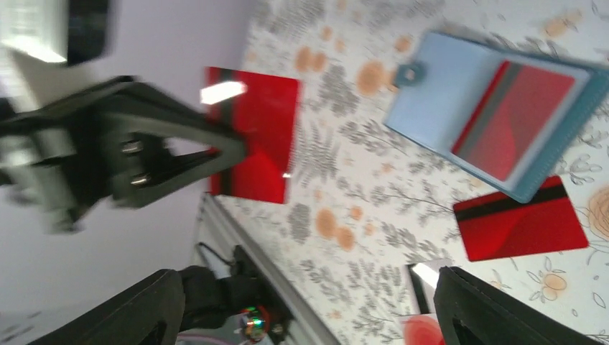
Input: Moving forward 9 centimetres along where it's aimed, does the hand stay short of the red VIP card @ (508,228)? (yes/no)
Output: Yes
Input: Q: lateral offset of the sleeved red card @ (527,91) from the end effector's fingertips. Reply in plain English.
Output: Roughly 16.4 centimetres right.
Input: how to center the jaws on the card holder @ (493,106)? left or right, up or down, how much
Reply in plain English.
Output: That's 14.9 centimetres right and 1.5 centimetres up.
Input: how much to nudge the hand left or right for the red VIP card @ (508,228)
Reply in plain English.
Output: That's 16.1 centimetres right.
Input: What's the vertical misalignment between the gripper heading and the sleeved red card @ (527,91), seen in the wrist cam? Reply in plain English.
Output: Shift 2.9 centimetres up to line up.
Input: From the fingertips, how far forward (along the gripper axis) is the card holder @ (493,106)? Reply in plain English.
Output: About 18.6 centimetres, forward only.
